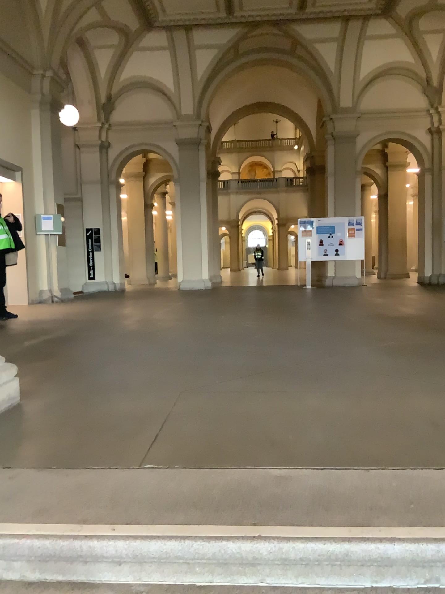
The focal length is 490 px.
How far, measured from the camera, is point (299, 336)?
4.41 meters

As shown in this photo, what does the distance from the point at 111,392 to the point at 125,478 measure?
3.78 ft

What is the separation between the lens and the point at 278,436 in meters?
2.01

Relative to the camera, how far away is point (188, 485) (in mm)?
1580

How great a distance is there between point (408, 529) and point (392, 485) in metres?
0.24

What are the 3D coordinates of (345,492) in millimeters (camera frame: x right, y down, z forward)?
(380, 618, 1516)

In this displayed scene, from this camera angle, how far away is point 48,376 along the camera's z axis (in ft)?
10.4

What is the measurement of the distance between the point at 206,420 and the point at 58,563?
969 mm

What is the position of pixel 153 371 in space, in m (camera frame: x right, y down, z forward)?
(-0.45, 0.53, 3.25)

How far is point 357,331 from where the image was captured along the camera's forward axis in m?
4.56

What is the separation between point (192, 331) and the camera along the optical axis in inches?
190

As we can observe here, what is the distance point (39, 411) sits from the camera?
95.1 inches

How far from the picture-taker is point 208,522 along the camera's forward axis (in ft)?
4.45

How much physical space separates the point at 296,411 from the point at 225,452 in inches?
24.1

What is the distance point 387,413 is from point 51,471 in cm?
145

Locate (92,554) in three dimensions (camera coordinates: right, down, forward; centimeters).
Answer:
(-35, 72, 134)

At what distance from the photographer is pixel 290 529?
1.32 m
